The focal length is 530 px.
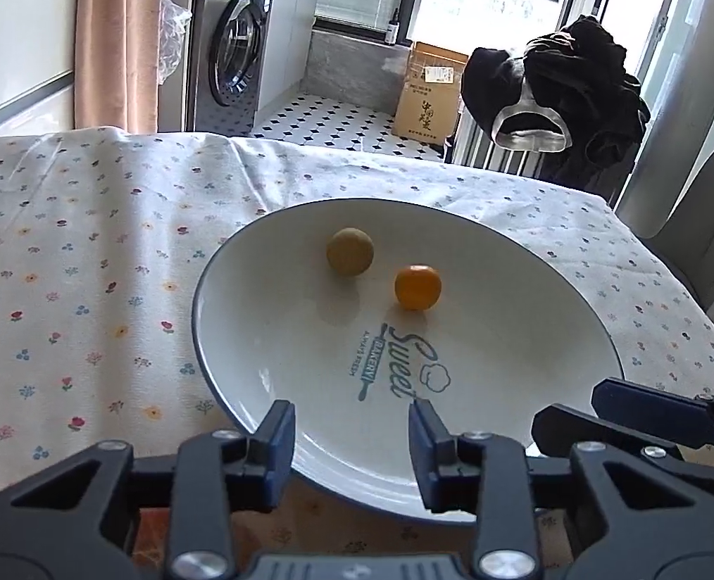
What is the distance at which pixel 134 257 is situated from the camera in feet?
0.913

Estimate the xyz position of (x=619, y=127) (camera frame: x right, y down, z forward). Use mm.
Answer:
(586, -362, 1021)

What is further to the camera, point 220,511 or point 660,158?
point 660,158

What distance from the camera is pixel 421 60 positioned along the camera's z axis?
7.368 ft

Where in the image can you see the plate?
(246,374)

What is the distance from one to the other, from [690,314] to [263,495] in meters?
0.397

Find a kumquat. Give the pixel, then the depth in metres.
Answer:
(418, 286), 0.283 metres

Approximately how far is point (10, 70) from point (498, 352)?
977mm

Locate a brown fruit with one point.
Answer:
[349, 252]

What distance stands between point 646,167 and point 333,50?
6.319 feet

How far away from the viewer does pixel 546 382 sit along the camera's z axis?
260 millimetres

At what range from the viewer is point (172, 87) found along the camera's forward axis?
139.6 cm

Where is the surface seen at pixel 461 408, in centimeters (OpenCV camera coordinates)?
(5.0, 5.7, 24.4)

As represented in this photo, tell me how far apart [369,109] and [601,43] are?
1.805m

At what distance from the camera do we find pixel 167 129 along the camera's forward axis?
1.466 meters

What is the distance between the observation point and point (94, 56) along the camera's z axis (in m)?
0.962

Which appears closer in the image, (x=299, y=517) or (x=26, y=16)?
(x=299, y=517)

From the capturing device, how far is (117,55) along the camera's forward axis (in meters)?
0.989

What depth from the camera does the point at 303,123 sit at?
2.374m

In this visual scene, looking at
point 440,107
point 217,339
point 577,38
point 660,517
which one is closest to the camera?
point 660,517
